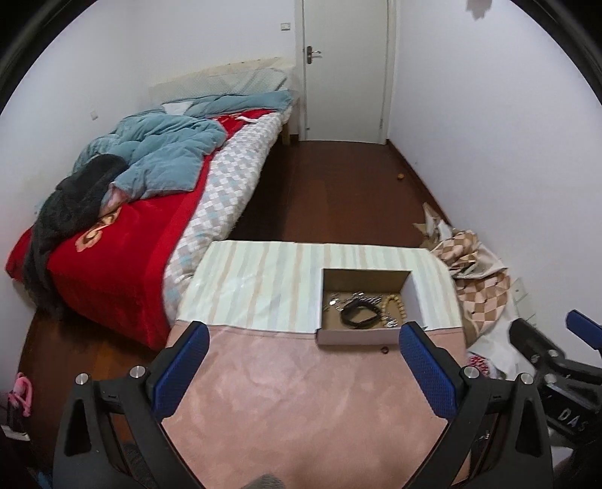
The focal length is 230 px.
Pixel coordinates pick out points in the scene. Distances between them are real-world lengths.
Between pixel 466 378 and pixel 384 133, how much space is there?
2597mm

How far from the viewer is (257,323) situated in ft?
1.35

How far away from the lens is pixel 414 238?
121.3 cm

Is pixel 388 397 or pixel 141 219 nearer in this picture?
pixel 388 397

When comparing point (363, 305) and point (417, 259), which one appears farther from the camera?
point (417, 259)

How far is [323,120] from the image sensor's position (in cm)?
207.1

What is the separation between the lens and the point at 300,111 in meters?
1.99

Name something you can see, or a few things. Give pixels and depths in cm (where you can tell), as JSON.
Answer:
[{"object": "wooden bead bracelet", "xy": [399, 304]}, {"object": "bed", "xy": [124, 256], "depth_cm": 45.3}, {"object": "shallow cardboard box", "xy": [358, 337], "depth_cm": 34.6}, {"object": "black band", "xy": [359, 314]}]

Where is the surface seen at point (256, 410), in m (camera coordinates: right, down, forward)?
(-0.074, 0.248, 0.302)

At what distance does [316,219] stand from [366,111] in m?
1.52

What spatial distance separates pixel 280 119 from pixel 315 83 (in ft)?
2.71

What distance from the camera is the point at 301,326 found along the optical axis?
409 millimetres

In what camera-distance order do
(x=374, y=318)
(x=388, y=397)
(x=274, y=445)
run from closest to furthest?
1. (x=274, y=445)
2. (x=388, y=397)
3. (x=374, y=318)

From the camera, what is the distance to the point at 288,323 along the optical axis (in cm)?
41.3

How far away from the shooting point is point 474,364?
22.15 inches

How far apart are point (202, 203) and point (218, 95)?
1.81 metres

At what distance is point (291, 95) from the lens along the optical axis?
5.508ft

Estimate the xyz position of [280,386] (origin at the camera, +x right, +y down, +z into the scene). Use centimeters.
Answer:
(-3.6, 21.3, 33.3)
